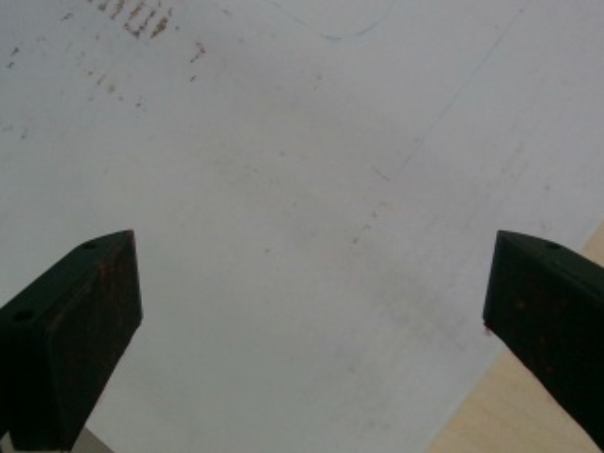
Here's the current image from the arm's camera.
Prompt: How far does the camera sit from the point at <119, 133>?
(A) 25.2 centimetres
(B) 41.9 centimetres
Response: A

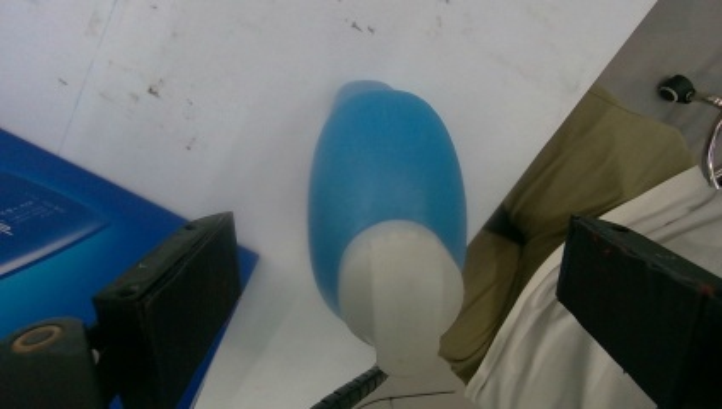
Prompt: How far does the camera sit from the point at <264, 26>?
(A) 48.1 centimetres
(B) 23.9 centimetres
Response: B

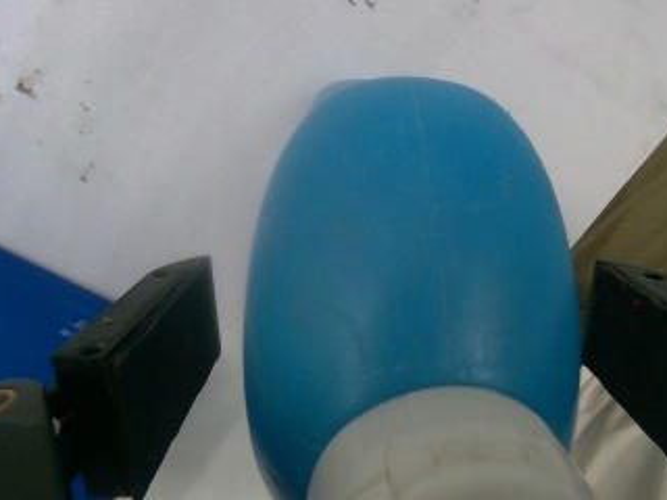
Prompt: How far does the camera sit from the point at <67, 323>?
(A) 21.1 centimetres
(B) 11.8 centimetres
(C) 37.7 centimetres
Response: A

